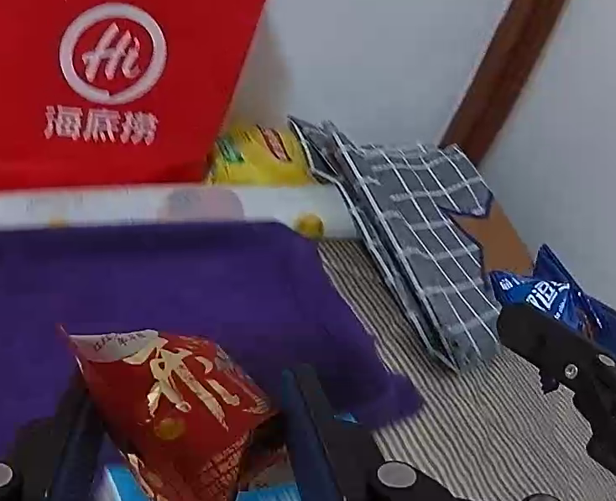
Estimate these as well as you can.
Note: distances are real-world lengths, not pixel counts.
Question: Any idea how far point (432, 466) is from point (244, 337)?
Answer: 182 mm

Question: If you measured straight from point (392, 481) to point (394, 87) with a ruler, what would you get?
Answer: 671 mm

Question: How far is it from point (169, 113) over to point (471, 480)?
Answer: 396 mm

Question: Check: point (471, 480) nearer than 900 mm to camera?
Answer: Yes

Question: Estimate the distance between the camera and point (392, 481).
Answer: 75 mm

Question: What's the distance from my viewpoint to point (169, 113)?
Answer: 417 mm

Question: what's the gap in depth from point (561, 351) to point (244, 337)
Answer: 228 mm

